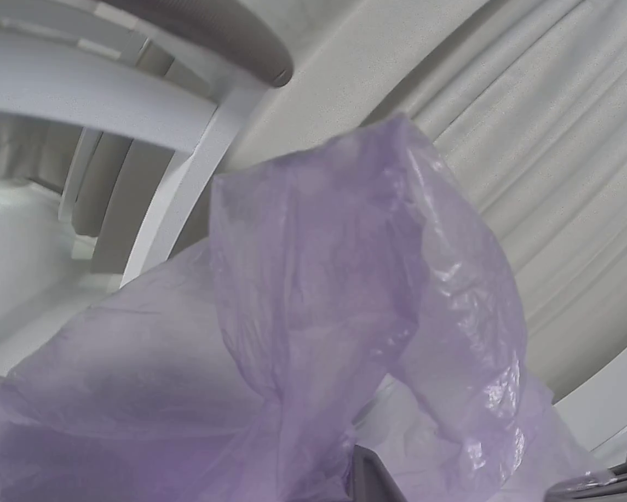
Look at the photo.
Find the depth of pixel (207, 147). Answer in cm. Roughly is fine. Its depth is about 20 cm.
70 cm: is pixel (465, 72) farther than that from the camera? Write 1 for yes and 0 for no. 0
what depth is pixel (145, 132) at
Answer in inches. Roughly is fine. I'd say 6 in.
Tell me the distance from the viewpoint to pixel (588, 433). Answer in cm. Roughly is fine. Close to 145 cm.
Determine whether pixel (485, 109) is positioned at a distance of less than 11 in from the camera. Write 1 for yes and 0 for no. 0
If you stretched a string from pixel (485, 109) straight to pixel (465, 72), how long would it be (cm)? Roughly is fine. Around 7 cm, point to point.
